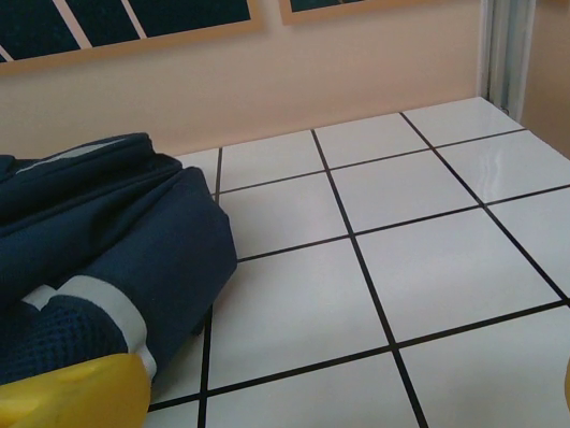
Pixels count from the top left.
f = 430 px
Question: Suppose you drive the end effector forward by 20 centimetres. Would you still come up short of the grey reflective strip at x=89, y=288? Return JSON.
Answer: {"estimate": false}

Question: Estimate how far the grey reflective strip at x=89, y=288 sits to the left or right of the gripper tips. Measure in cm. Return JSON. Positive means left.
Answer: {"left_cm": 10.4}

